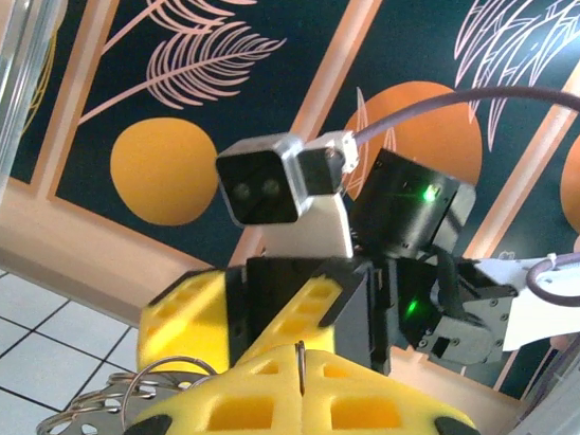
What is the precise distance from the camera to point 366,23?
61.7 cm

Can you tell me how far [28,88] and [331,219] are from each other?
633 millimetres

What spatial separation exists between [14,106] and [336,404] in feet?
2.430

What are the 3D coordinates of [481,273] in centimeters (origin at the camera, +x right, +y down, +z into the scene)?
(15.0, 4.4, 32.5)

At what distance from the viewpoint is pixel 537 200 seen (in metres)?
0.679

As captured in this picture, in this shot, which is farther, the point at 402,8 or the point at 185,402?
the point at 402,8

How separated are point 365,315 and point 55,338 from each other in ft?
1.721

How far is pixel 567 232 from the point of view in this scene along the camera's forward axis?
2.270 ft

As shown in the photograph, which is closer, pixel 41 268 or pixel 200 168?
pixel 200 168

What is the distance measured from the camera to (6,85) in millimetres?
623

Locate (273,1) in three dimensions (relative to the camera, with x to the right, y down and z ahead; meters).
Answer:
(-0.024, -0.317, 0.612)

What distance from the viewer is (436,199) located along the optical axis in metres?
0.269

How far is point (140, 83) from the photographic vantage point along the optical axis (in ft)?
2.118

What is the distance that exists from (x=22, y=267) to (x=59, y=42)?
37.4 centimetres

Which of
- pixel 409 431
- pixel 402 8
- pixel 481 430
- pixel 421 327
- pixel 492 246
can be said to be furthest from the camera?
pixel 481 430

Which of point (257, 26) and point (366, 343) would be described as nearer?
point (366, 343)

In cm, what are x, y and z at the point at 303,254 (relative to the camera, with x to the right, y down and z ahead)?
(0.7, 2.0, 22.6)

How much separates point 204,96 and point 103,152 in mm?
190

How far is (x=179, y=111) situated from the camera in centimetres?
65.5

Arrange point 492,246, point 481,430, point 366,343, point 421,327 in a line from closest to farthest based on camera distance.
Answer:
point 366,343, point 421,327, point 492,246, point 481,430

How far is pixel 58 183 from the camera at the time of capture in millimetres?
687

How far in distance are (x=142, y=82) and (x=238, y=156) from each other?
512 mm

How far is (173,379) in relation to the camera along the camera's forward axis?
174 millimetres
